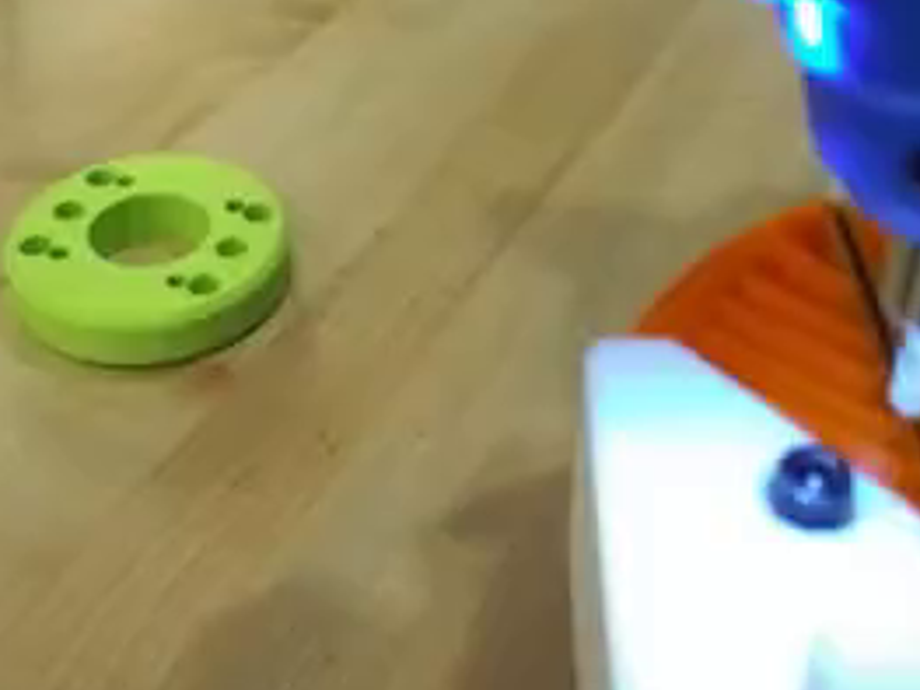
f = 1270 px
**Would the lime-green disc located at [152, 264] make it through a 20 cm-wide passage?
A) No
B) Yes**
B

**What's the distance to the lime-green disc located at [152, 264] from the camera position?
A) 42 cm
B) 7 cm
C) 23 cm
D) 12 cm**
A

